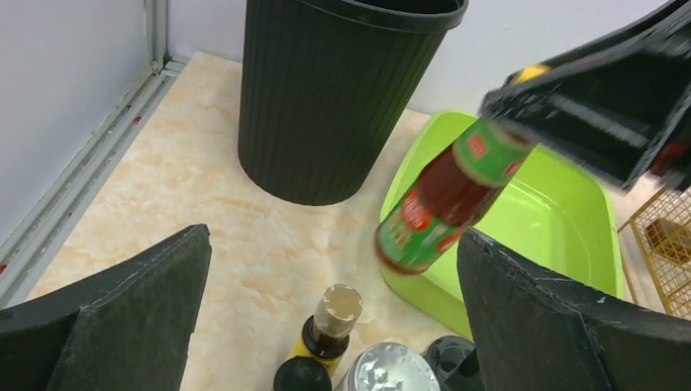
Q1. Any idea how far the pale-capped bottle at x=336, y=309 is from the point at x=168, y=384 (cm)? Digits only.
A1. 18.5

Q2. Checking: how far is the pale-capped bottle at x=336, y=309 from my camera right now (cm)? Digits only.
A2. 29.1

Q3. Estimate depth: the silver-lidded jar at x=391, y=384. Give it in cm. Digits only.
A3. 26.9

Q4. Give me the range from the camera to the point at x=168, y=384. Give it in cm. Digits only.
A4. 11.3

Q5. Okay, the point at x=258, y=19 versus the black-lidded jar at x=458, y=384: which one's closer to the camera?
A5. black-lidded jar at x=458, y=384

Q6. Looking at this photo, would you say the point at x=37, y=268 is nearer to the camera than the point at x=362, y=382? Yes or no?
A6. no

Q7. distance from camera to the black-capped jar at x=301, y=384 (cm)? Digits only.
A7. 29.7

